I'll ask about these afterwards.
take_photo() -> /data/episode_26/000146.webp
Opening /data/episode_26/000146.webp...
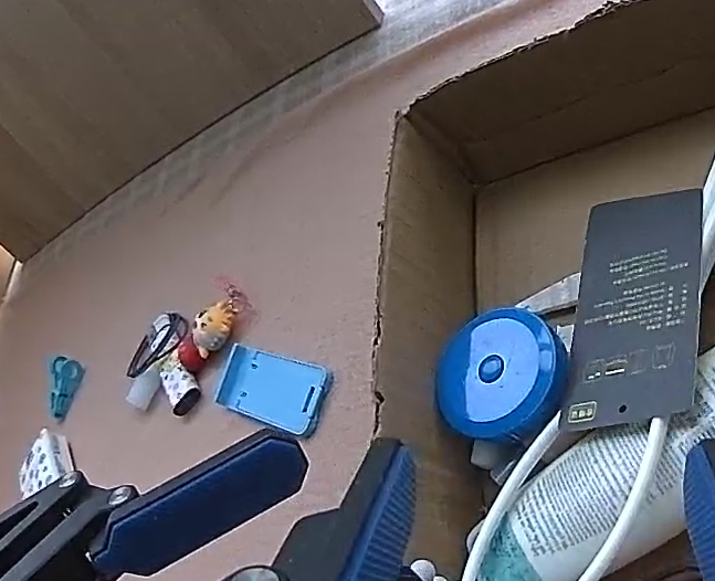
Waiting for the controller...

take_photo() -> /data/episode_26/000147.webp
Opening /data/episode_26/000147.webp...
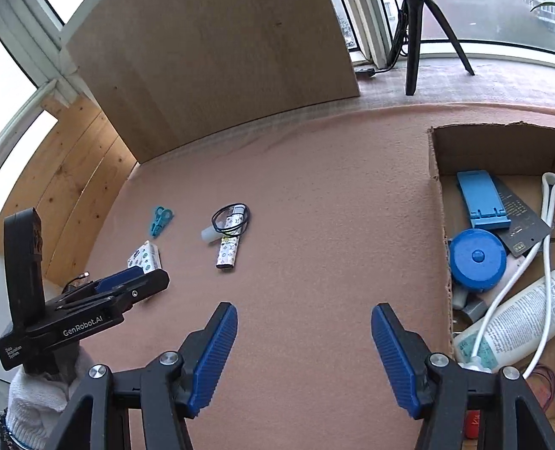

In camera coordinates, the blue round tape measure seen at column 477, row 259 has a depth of 5.8in.
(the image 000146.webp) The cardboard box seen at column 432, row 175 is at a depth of 11.5in.
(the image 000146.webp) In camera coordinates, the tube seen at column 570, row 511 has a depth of 7.7in.
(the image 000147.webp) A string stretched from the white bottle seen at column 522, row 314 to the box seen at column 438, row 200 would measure 4.2in.
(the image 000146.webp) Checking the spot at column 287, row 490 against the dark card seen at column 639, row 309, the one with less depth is the spot at column 287, row 490.
